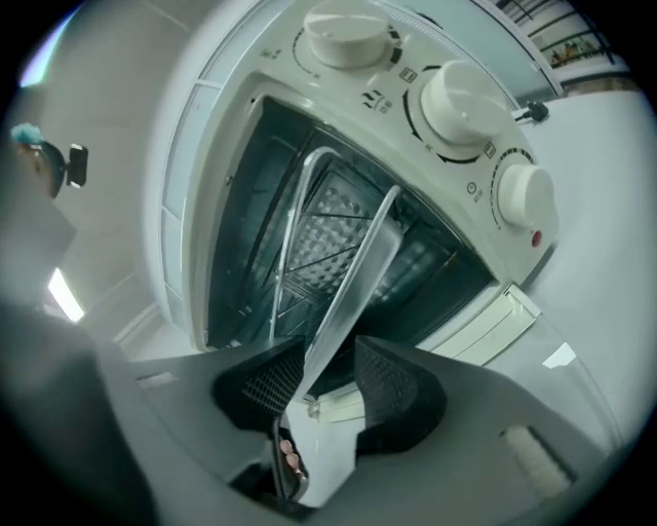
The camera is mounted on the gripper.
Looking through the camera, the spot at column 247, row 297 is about 12 in away.
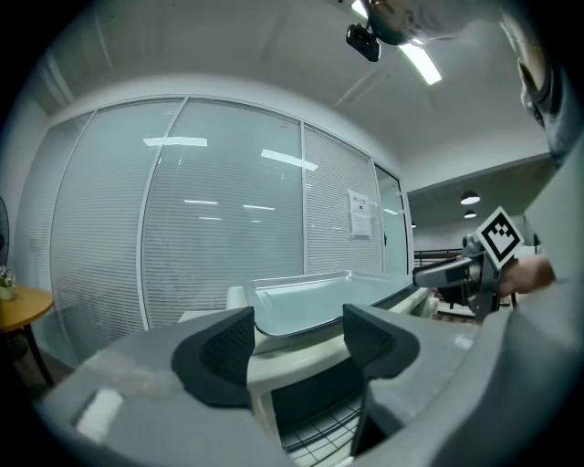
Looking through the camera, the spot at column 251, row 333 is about 3 in away.
